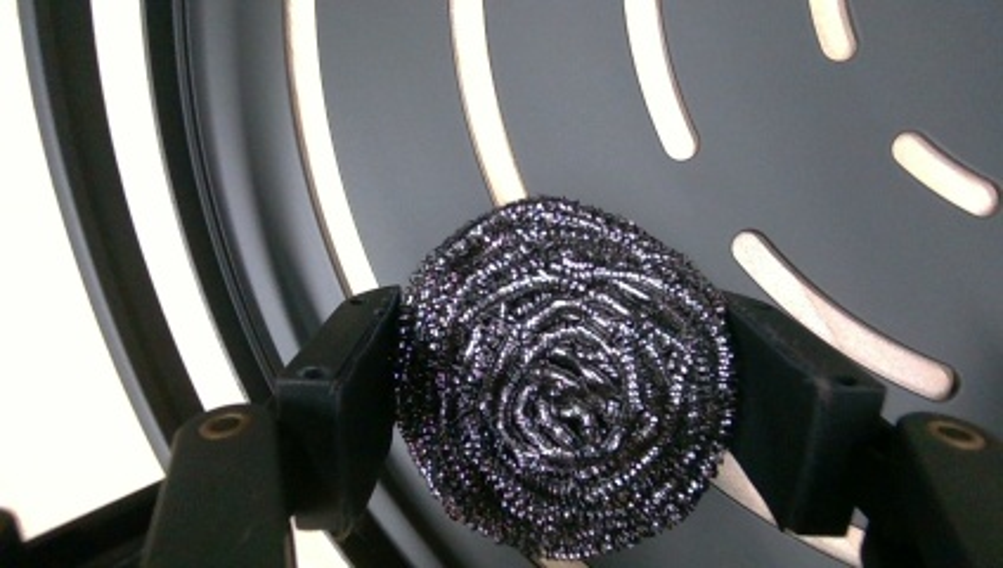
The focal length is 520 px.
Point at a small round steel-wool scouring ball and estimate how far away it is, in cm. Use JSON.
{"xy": [566, 375], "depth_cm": 6.7}
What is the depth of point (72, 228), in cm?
12.7
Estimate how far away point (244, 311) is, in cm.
12.3
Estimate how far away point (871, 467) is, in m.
0.064
